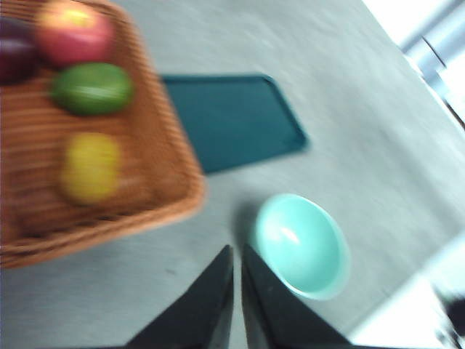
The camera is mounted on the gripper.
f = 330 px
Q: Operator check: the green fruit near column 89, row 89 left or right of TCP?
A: left
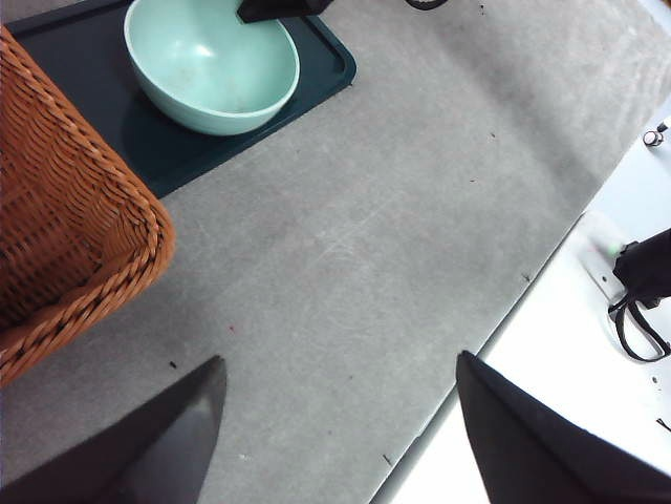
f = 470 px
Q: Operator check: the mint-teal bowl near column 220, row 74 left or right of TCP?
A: left
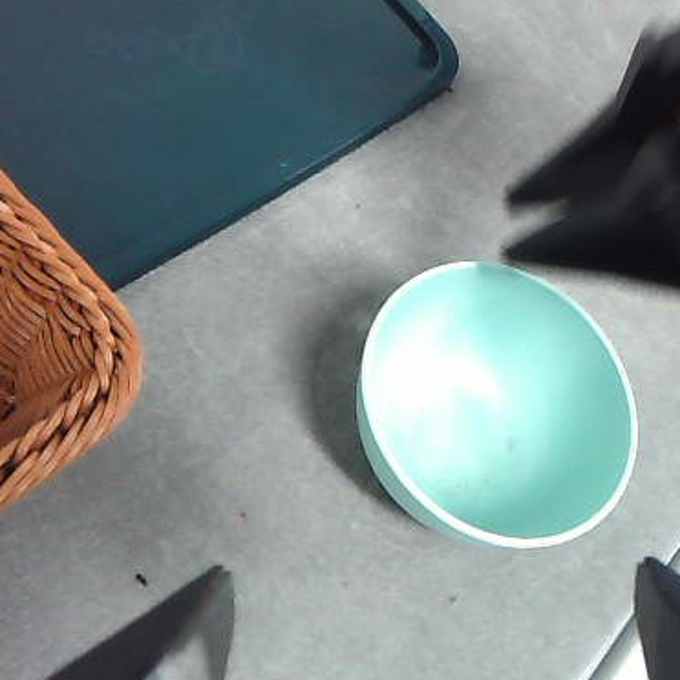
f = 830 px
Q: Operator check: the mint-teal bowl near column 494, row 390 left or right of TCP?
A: right
